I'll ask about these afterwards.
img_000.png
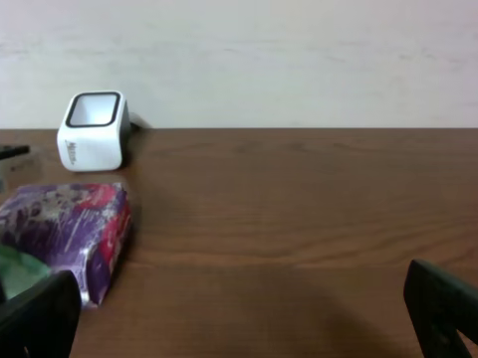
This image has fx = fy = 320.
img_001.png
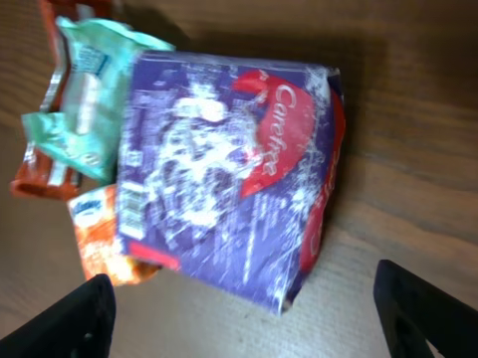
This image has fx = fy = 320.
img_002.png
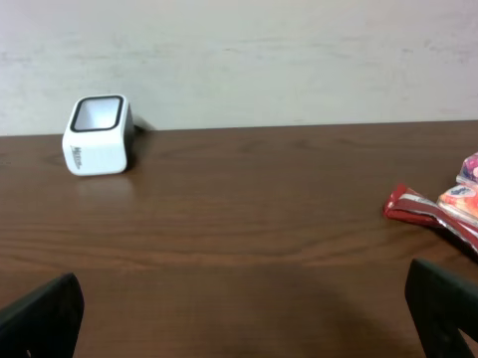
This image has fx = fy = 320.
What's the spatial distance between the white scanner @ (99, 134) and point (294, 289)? About 34.0 cm
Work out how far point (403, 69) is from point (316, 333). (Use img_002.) About 48.0 cm
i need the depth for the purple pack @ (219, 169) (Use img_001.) About 15.4 cm
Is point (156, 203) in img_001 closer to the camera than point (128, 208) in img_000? Yep
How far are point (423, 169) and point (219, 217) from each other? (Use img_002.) About 30.3 cm
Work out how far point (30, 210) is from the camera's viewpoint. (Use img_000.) About 29.5 cm
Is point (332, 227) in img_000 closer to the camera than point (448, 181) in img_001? Nope
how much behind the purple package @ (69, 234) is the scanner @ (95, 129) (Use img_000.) About 17.5 cm
